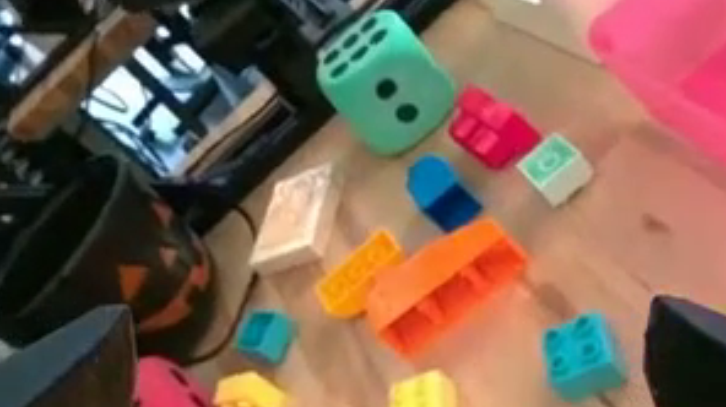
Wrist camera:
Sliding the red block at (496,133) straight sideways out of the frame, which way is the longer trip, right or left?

left

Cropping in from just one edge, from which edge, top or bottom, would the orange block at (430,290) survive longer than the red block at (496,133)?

top

